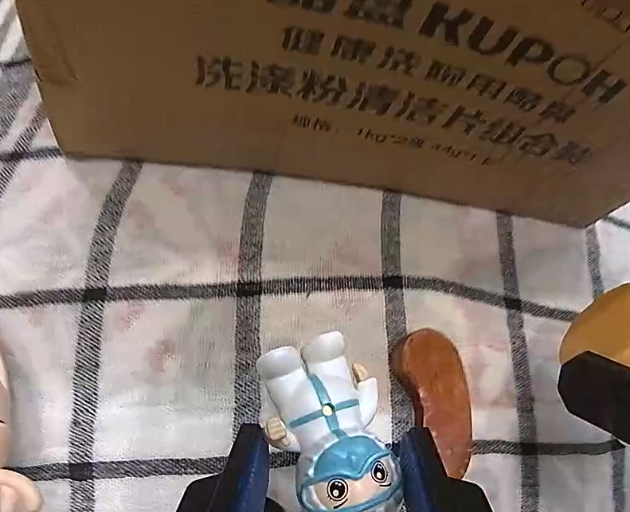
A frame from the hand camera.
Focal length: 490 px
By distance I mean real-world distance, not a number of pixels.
* **Distance (the spot at pixel (333, 234), the spot at pixel (200, 159)):** 56 millimetres
* **the spot at pixel (323, 471) depth (from camera):** 100 millimetres
* **the spot at pixel (200, 159) camera distance:** 173 millimetres
* **the spot at pixel (478, 0) or the spot at pixel (175, 213) farther away:** The spot at pixel (175, 213)
* **the spot at pixel (415, 504) z-depth:** 90 millimetres
* **the spot at pixel (333, 234) depth value:** 180 millimetres
* **the spot at pixel (311, 29) distance to camera:** 114 millimetres
